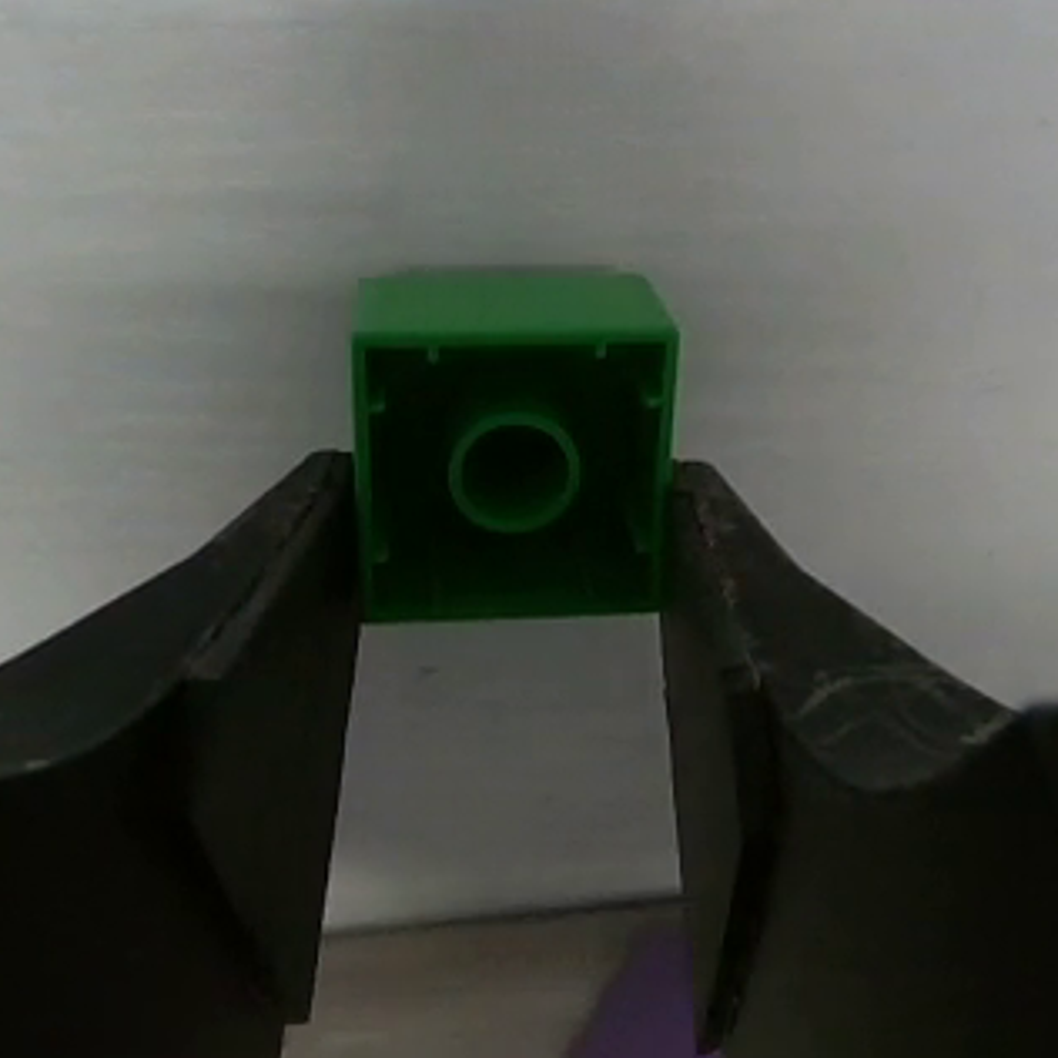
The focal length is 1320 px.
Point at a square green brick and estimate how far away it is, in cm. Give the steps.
Pixel: (513, 390)
Endpoints: (515, 272), (515, 617)
Apparent size = 617 - 272 = 345 px
Actual size ≈ 3.8 cm
Distance = focal length · actual size / apparent size = 1320 · 3.8 / 345 = 14.5 cm
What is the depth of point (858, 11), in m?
0.148
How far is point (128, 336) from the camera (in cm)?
15.5
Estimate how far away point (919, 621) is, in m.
0.172
